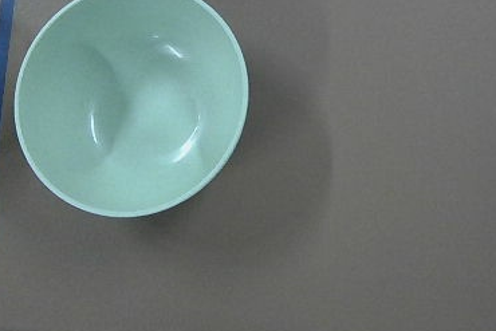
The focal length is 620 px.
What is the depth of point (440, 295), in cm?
36.4
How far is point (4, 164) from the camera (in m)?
0.41
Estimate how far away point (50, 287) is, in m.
0.39
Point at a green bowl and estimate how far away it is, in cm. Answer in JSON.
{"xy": [130, 105], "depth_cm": 39.7}
